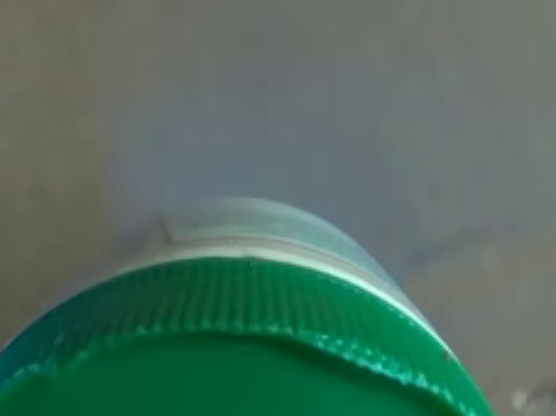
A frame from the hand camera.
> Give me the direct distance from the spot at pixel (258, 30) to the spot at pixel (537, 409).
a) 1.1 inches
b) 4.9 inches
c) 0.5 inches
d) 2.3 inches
b
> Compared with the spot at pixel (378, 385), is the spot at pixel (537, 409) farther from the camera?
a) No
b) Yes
b
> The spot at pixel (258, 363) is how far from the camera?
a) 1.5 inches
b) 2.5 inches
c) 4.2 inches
b
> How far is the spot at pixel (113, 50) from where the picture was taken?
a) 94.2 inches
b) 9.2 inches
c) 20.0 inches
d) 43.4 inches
b
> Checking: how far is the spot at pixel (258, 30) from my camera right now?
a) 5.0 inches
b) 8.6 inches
b
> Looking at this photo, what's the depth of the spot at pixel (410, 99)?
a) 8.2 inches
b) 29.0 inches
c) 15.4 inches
a
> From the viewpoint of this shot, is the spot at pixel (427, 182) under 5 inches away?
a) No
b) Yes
a
